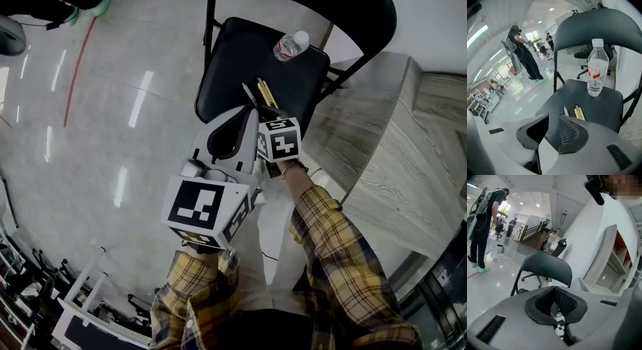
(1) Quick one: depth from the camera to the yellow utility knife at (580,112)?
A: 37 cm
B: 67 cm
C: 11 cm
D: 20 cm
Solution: D
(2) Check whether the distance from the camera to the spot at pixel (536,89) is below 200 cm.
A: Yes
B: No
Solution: A
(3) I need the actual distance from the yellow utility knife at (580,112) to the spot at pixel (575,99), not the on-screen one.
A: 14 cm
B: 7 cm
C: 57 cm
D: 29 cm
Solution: B
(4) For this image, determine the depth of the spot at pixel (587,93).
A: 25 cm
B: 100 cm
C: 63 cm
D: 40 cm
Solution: A
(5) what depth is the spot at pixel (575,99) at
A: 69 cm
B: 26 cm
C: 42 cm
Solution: B
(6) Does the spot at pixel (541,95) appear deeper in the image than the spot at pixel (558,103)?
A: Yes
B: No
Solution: A
